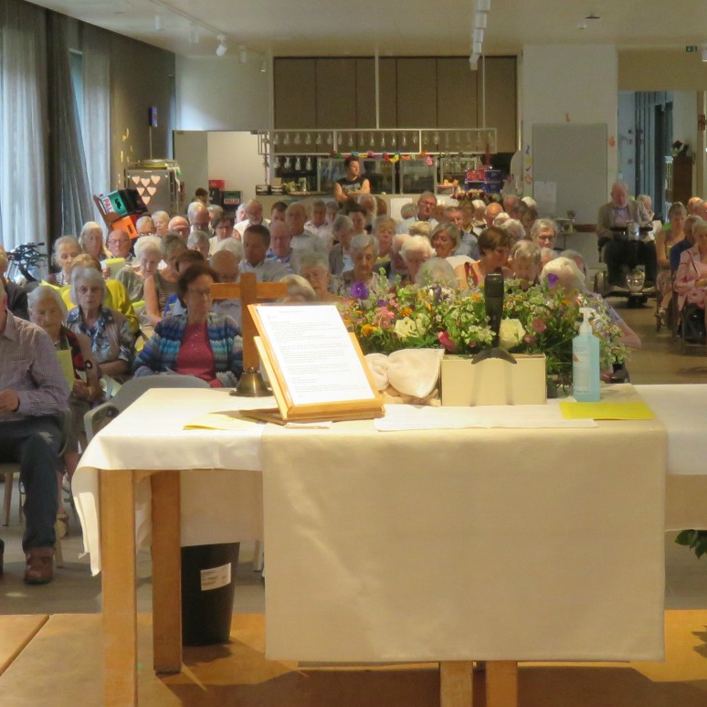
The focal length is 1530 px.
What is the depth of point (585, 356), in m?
3.709
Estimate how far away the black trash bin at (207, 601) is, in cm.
428.9
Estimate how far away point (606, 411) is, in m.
3.576
